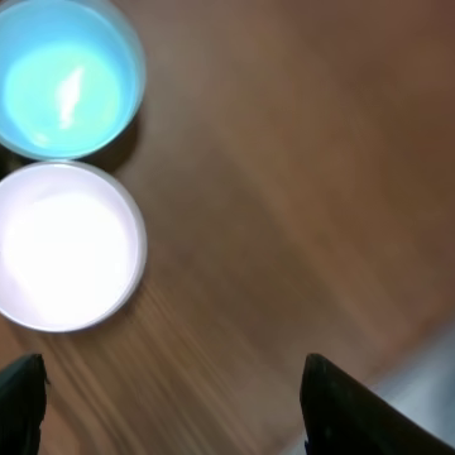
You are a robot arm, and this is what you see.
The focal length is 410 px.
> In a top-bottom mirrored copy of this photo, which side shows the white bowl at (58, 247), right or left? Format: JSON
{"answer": "left"}
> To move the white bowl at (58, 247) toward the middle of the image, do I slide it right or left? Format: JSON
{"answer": "right"}
